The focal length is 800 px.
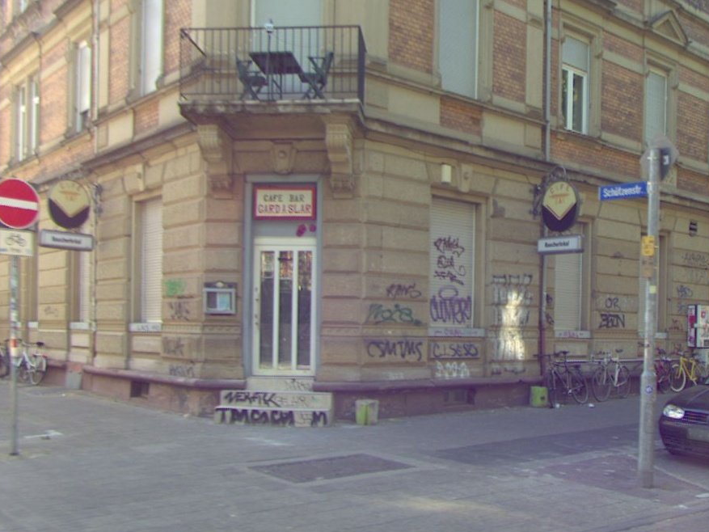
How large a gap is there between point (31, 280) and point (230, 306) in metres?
10.1

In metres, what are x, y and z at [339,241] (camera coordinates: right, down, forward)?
(-0.24, -0.37, 12.91)

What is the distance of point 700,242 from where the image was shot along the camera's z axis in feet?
65.3

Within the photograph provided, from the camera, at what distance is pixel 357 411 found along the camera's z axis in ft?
40.9

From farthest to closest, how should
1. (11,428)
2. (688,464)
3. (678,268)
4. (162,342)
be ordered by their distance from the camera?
(678,268)
(162,342)
(11,428)
(688,464)

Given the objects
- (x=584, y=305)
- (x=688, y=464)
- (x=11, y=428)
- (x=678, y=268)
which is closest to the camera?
(x=688, y=464)

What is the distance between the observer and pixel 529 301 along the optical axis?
15.4 meters

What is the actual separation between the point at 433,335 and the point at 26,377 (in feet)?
38.3

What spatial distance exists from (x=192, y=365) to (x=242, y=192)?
2.82m

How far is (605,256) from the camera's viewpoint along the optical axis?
1725 cm

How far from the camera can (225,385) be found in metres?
12.8

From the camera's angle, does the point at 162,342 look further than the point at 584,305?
No

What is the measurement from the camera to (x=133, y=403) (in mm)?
14500

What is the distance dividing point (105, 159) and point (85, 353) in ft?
14.1

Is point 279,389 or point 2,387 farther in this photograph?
point 2,387

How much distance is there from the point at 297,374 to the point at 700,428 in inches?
250

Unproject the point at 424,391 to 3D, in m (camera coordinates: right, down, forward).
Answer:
(1.19, 2.06, 13.55)

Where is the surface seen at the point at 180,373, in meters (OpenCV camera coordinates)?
(-2.92, 1.75, 13.54)

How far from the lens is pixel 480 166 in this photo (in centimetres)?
1468

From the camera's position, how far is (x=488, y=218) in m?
14.9

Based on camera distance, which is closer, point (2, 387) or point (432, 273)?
point (432, 273)

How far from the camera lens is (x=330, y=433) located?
11.3m

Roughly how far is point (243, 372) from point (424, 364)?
305 centimetres
